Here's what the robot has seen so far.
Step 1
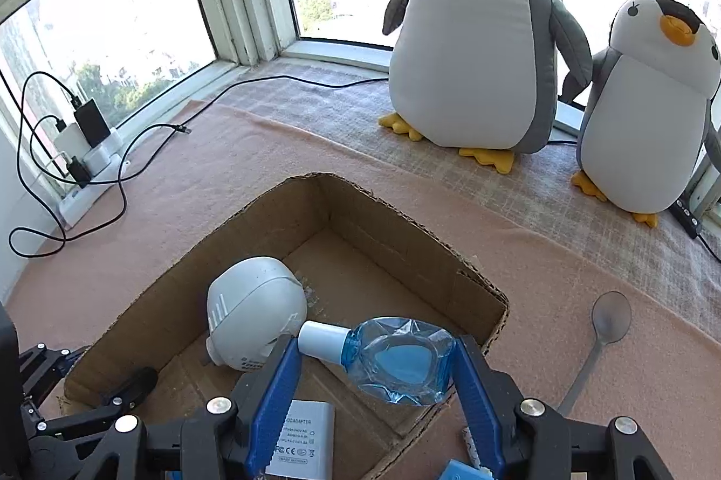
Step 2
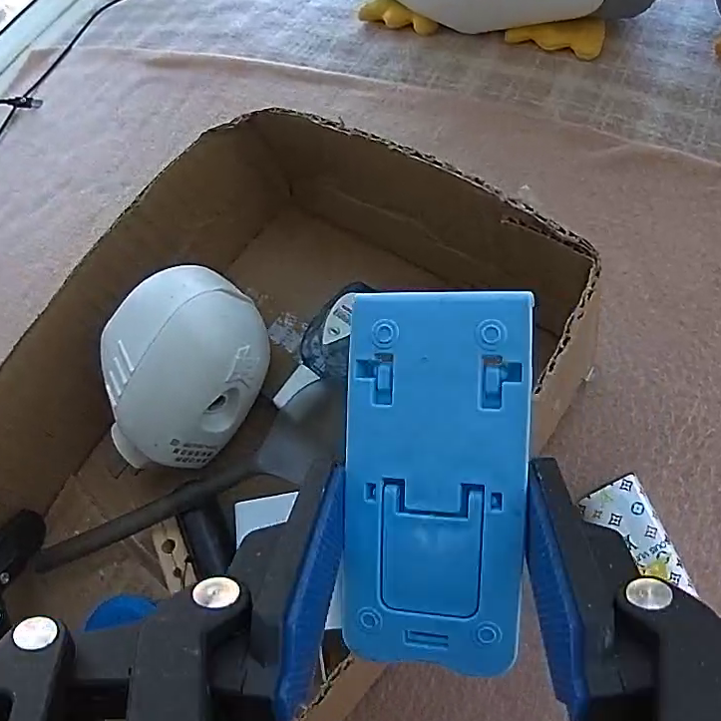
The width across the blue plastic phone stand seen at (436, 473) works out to 3 cm.
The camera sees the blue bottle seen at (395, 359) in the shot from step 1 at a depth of 11 cm.
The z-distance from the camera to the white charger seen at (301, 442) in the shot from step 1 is 16 cm.
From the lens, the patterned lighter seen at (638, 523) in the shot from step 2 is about 18 cm away.
